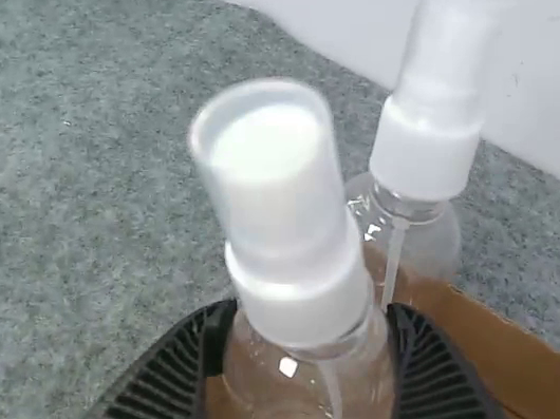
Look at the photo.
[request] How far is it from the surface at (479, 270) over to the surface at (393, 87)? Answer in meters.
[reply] 0.134 meters
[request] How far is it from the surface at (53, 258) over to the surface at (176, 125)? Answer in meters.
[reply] 0.096 meters
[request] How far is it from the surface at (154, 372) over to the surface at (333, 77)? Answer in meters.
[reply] 0.250 meters
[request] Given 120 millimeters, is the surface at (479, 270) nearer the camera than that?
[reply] no
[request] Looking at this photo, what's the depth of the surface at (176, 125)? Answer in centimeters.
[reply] 26.8 centimeters
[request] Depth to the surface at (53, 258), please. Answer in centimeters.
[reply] 21.5 centimeters
